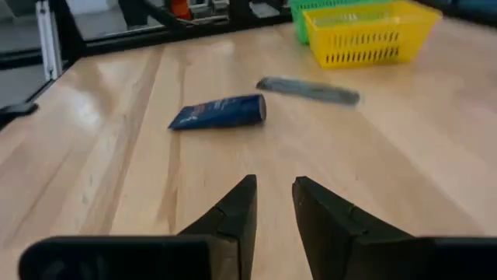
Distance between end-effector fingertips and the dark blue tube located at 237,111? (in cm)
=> 15.3
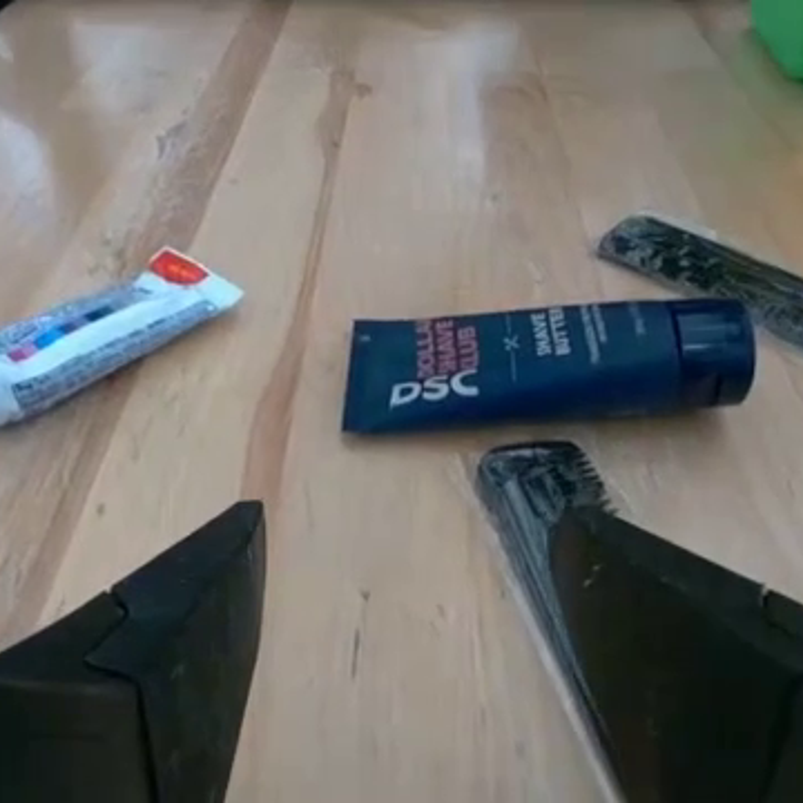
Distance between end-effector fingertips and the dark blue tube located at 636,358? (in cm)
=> 9.9
